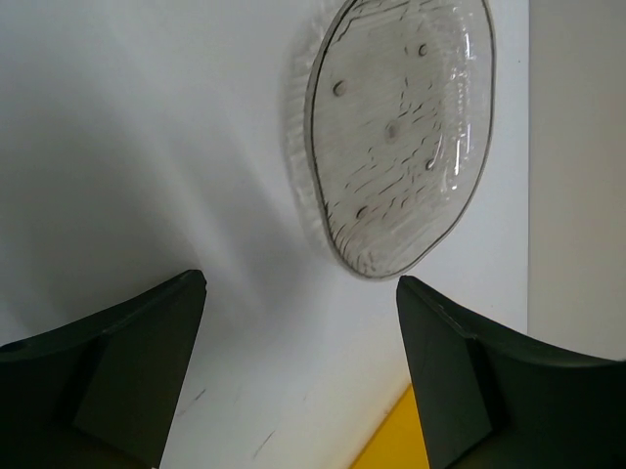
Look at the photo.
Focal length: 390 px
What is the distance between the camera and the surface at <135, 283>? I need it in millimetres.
133
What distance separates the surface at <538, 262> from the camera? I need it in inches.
16.6
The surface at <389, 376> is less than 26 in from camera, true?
Yep
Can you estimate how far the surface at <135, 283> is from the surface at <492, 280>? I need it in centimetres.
33.1
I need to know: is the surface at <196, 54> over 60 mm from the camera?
Yep
